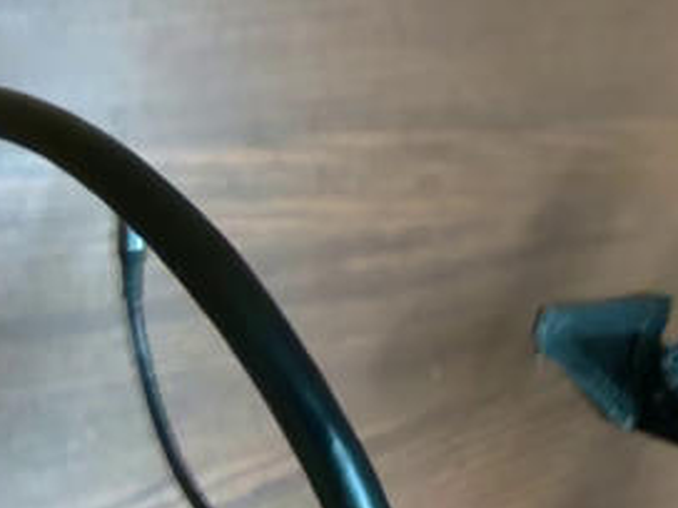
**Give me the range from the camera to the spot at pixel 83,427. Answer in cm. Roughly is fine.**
It's 40cm away.

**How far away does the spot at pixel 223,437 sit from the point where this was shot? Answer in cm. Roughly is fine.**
The camera is 42cm from the spot at pixel 223,437.

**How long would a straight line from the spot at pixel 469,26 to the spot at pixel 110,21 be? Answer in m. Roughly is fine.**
Just about 0.20m.

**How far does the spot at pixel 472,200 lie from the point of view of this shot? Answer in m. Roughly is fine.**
Estimated at 0.48m.

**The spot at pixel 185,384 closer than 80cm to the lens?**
Yep

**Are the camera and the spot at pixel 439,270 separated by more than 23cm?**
Yep

